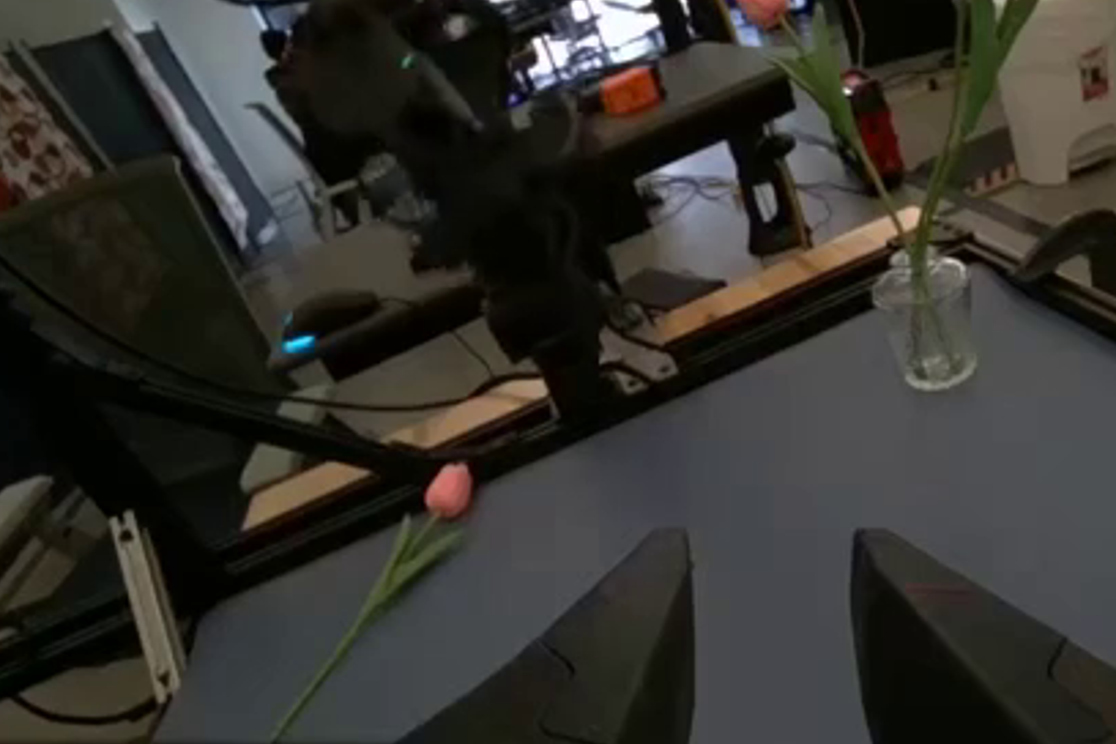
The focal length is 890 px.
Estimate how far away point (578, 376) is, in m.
0.757
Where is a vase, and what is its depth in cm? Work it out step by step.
Location: (925, 307)
Edge pixels: (920, 281), (929, 390)
Apparent size = sqrt((929 - 920)^2 + (390 - 281)^2) = 109 px
Actual size ≈ 8.3 cm
Depth = focal length * actual size / apparent size = 890 * 8.3 / 109 = 67.8 cm
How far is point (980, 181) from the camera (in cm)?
320.2
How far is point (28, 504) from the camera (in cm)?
162.5
